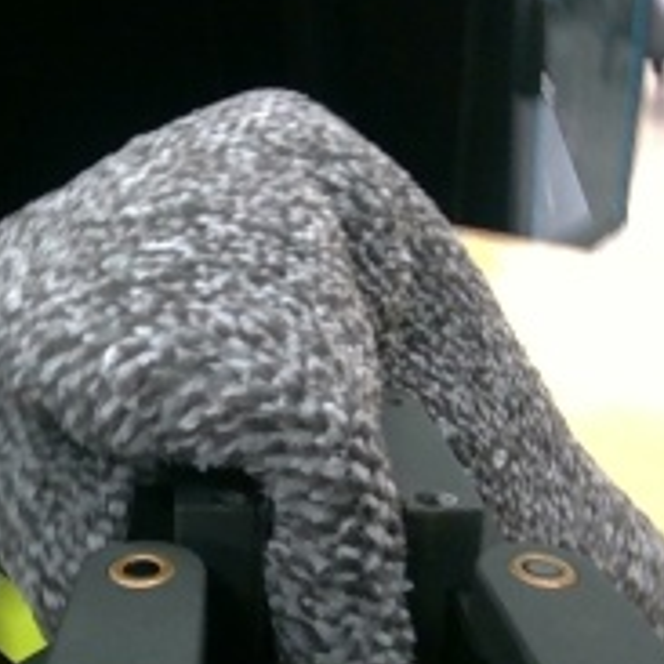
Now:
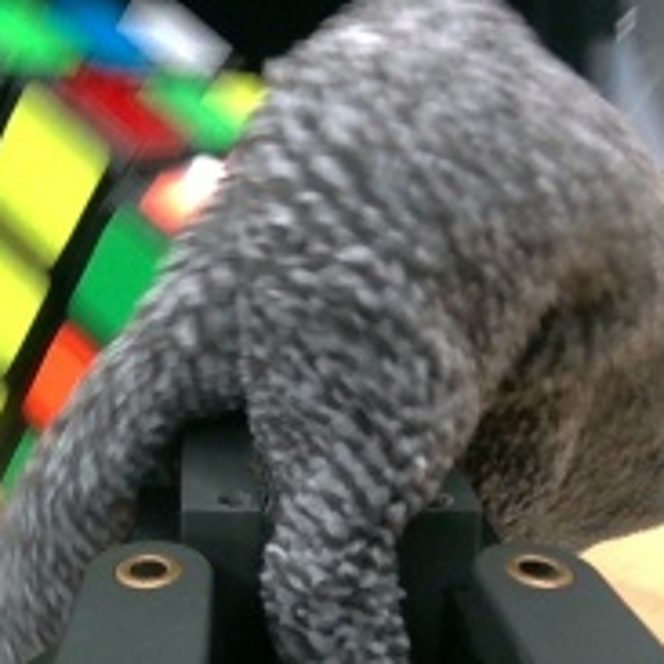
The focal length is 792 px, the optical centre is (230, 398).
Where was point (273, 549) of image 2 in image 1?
moved
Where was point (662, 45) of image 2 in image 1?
[581, 105]
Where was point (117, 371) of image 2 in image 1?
moved
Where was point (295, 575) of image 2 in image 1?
moved
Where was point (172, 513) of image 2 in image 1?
on the gripper
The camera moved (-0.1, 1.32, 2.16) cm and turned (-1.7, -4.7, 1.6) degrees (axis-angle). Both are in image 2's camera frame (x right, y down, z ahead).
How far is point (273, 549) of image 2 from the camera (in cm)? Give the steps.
Same point in image 1: it moved, so can't triangulate
Estimated depth ≈ 7.5 cm
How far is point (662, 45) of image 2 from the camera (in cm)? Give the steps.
Same point in image 1: (581, 105)
Lens distortion: small
With the camera's turn undone = (581, 105) rotated by (1.7, 4.7, -1.6) degrees = (657, 54)
Disparity in y = 54 − 45 = 9 px, too small to triangulate
Estimated depth ≈ 175.7 cm
